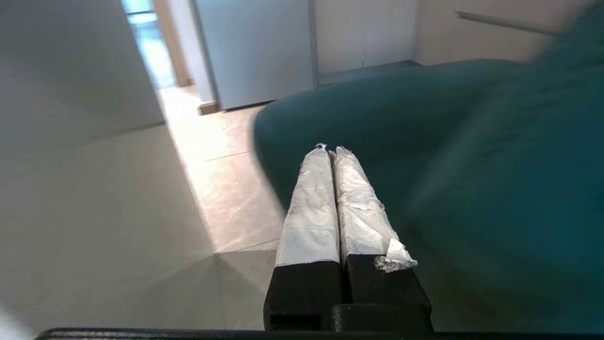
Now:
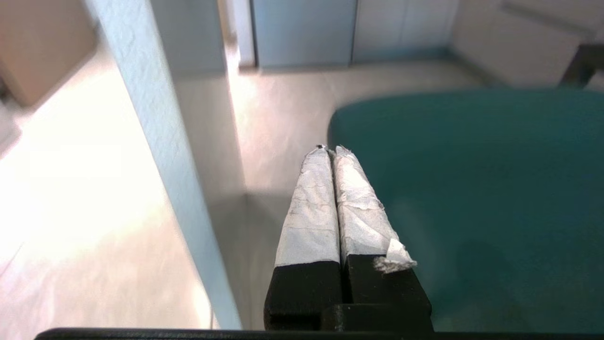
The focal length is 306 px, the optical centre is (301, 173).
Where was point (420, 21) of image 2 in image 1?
[380, 41]
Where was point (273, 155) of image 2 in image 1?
[244, 204]
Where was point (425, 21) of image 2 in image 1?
[385, 41]
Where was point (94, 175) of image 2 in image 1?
hidden
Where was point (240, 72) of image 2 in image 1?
[202, 111]
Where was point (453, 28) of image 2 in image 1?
[413, 44]
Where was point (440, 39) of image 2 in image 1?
[402, 56]
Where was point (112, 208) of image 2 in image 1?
hidden
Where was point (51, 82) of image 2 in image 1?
out of view
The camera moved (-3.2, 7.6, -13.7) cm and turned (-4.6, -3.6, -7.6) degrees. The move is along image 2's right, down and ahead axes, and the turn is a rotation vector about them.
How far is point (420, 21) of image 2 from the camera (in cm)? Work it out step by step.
Same point in image 1: (380, 41)
Lens distortion: small
With the camera's turn undone = (380, 41) rotated by (4.6, 3.6, 7.6) degrees = (424, 22)
Shift in x = 424 - 420 = 4 px, too small to triangulate
Depth by eye: about 208.8 cm
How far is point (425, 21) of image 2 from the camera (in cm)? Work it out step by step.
Same point in image 1: (385, 41)
Lens distortion: small
With the camera's turn undone = (385, 41) rotated by (4.6, 3.6, 7.6) degrees = (429, 22)
Shift in x = 429 - 425 = 4 px, too small to triangulate
Depth by eye: about 209.3 cm
